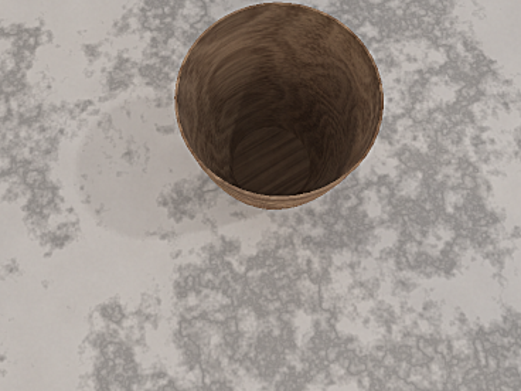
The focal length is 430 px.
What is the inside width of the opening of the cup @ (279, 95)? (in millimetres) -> 95
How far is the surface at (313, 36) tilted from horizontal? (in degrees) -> 88
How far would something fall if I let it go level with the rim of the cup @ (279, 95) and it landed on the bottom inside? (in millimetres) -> 140
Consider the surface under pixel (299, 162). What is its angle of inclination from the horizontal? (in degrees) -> 0
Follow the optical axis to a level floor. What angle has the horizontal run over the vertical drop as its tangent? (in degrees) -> 9
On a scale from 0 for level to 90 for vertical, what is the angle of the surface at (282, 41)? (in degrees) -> 87
